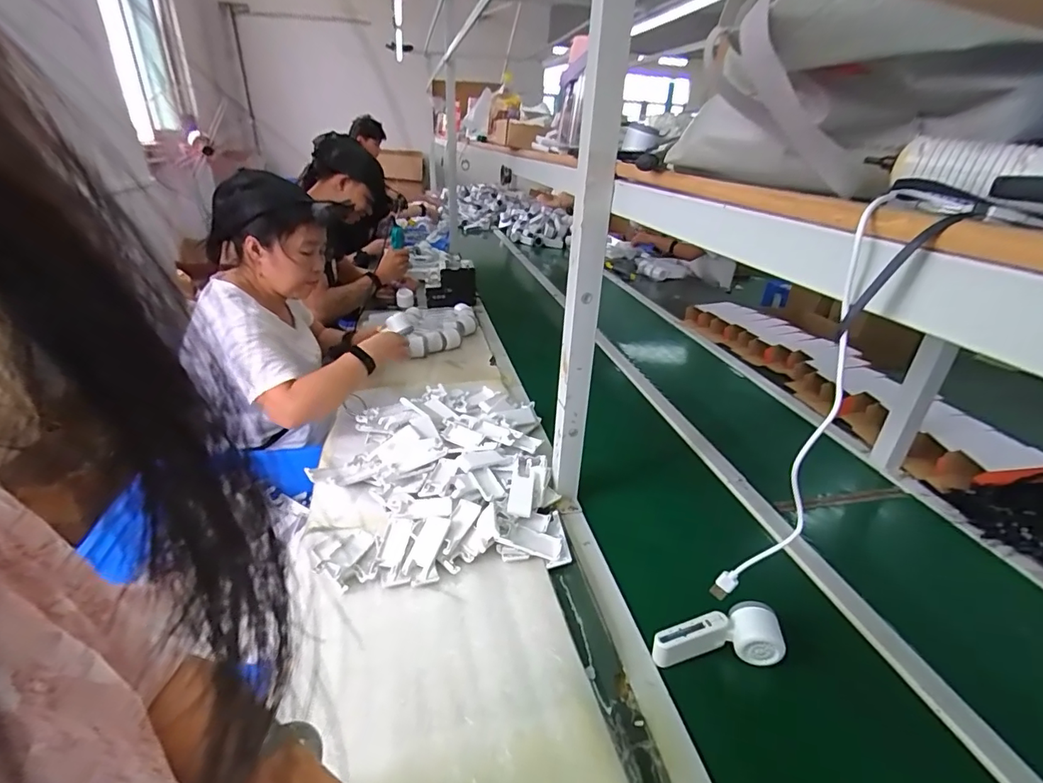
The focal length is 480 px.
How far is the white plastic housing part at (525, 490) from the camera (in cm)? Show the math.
Endpoints: (537, 456), (523, 518)
Physical size ~ 11.0 cm
Apparent size = sqrt((537 - 523)**2 + (518 - 456)**2) = 64 px
Distance = focal length * physical size / apparent size = 480 * 11.0 / 64 = 82.5 cm
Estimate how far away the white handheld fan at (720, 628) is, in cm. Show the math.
Endpoints: (653, 637), (783, 635)
Physical size ~ 16.5 cm
Apparent size = sqrt((783 - 653)**2 + (637 - 635)**2) = 130 px
Distance = focal length * physical size / apparent size = 480 * 16.5 / 130 = 60.9 cm
